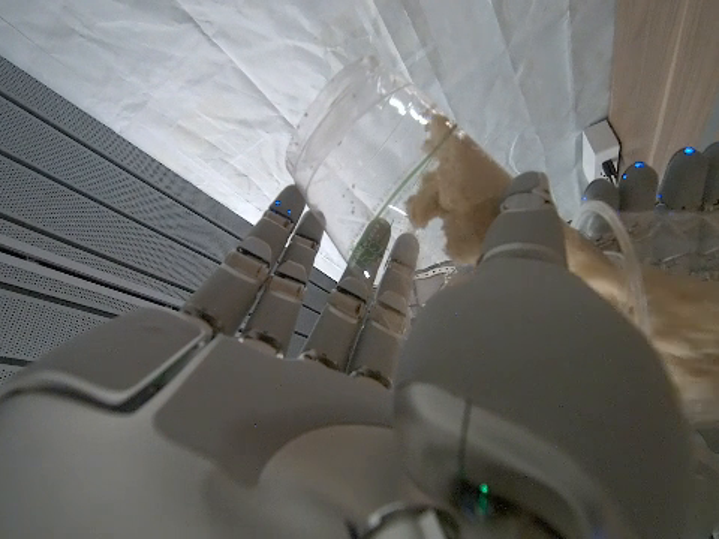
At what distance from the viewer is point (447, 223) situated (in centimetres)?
11.6

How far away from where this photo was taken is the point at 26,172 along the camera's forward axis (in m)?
1.033

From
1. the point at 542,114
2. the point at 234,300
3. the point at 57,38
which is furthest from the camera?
the point at 542,114

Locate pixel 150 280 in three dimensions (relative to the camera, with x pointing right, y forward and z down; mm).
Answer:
(-857, 1298, 43)

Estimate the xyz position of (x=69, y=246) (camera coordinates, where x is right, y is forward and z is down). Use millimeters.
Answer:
(-1011, 1088, -74)

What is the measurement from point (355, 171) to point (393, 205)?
1.8 cm

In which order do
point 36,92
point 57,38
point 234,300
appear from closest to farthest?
point 234,300 < point 57,38 < point 36,92

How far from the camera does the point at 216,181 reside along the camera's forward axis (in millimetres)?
781

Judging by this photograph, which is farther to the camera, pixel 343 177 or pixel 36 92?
pixel 36 92

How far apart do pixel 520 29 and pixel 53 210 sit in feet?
4.633

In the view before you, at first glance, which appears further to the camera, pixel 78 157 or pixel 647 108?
pixel 78 157

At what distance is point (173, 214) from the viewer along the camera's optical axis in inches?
56.76

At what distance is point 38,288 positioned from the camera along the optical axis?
0.989m

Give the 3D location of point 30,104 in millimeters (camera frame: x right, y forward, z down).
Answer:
(-1148, 1094, -532)

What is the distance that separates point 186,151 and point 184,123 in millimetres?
68

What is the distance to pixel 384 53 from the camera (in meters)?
0.584

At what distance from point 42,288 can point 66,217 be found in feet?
0.802

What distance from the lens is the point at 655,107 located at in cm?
55.7

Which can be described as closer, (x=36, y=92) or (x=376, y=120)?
(x=376, y=120)

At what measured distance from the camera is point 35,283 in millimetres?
986

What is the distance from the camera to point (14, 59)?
0.522m

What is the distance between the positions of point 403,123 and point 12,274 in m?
1.362

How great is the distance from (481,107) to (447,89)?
0.295 feet
